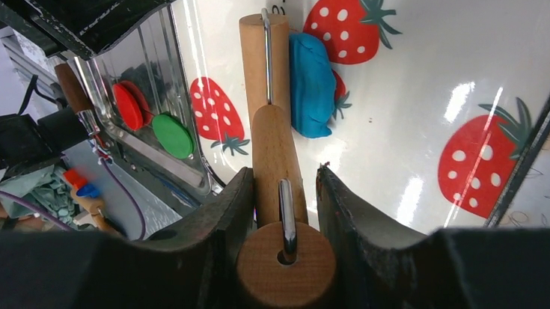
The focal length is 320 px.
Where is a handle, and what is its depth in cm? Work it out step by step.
Location: (275, 158)
Opposite edges: (253, 166), (297, 163)
Size in pixels = sqrt((297 - 253)^2 + (166 - 163)^2) = 44 px
Actual size ≈ 2.1 cm
Depth = focal length * actual size / size in pixels = 320 * 2.1 / 44 = 15.3 cm
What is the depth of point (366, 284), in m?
0.064
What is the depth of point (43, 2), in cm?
18.9
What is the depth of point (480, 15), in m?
0.150
